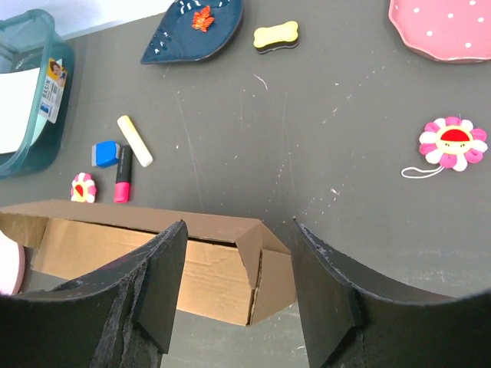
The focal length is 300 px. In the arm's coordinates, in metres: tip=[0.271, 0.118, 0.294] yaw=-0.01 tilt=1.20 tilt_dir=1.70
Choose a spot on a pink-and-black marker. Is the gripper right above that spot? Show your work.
Pink-and-black marker: at (123, 176)
Spot straight below the gripper: (314, 260)
Error right in the image ≈ -0.317 m
Error up in the image ≈ 0.149 m
Image right, in the arm's axes = (cos(yaw), sin(yaw)) = (cos(-0.01), sin(-0.01)) = (1.000, -0.010)
Image up, in the arm's axes = (-sin(yaw), cos(yaw)) = (0.010, 1.000)
Move = error right * image right + error up * image up = -0.317 * (1.000, -0.010) + 0.149 * (0.010, 1.000) = (-0.316, 0.152) m
Goal = tip + move = (0.271, 0.118) + (-0.316, 0.152) = (-0.045, 0.270) m
Length of the move = sqrt((-0.316)^2 + 0.152^2) = 0.351 m
Lined up (within 0.02 m)? 0.351 >= 0.02, so no
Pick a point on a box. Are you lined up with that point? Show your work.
Box: at (238, 281)
Spot straight below the gripper: (314, 260)
Error right in the image ≈ -0.037 m
Error up in the image ≈ -0.026 m
Image right, in the arm's axes = (cos(yaw), sin(yaw)) = (cos(-0.01), sin(-0.01)) = (1.000, -0.010)
Image up, in the arm's axes = (-sin(yaw), cos(yaw)) = (0.010, 1.000)
Move = error right * image right + error up * image up = -0.037 * (1.000, -0.010) + (-0.026) * (0.010, 1.000) = (-0.037, -0.026) m
Goal = tip + move = (0.271, 0.118) + (-0.037, -0.026) = (0.234, 0.092) m
Length of the move = sqrt((-0.037)^2 + (-0.026)^2) = 0.045 m
Lined up (within 0.02 m)? 0.045 >= 0.02, so no
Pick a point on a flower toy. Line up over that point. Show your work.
Flower toy: at (450, 142)
Spot straight below the gripper: (314, 260)
Error right in the image ≈ 0.176 m
Error up in the image ≈ 0.134 m
Image right, in the arm's axes = (cos(yaw), sin(yaw)) = (cos(-0.01), sin(-0.01)) = (1.000, -0.010)
Image up, in the arm's axes = (-sin(yaw), cos(yaw)) = (0.010, 1.000)
Move = error right * image right + error up * image up = 0.176 * (1.000, -0.010) + 0.134 * (0.010, 1.000) = (0.177, 0.132) m
Goal = tip + move = (0.271, 0.118) + (0.177, 0.132) = (0.448, 0.250) m
Length of the move = sqrt(0.177^2 + 0.132^2) = 0.221 m
Lined up already (within 0.02 m)? 0.221 >= 0.02, so no
